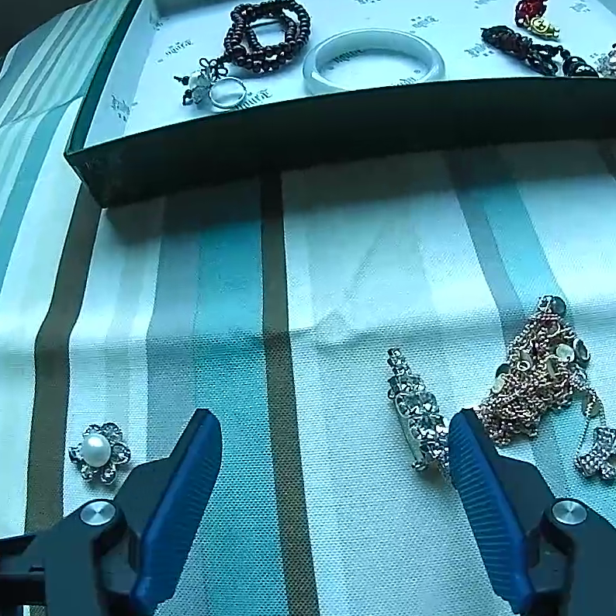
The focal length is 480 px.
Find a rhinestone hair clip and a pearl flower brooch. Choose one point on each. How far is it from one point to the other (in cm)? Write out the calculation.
Rhinestone hair clip: pixel (415, 417), depth ≈ 12.2 cm
Pearl flower brooch: pixel (98, 452), depth ≈ 12.8 cm
Offset across the image ≈ 9.5 cm
Depth offset = 12.8 − 12.2 = 0.6 cm
Total distance = √(offset across the image² + depth offset²) = √(9.5² + 0.6²) = 9.5 cm
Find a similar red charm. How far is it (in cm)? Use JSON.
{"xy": [535, 14], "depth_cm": 22.8}
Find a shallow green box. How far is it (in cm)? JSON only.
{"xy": [415, 130], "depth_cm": 17.3}
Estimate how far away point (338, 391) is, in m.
0.138
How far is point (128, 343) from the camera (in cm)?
15.1
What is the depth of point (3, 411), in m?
0.142
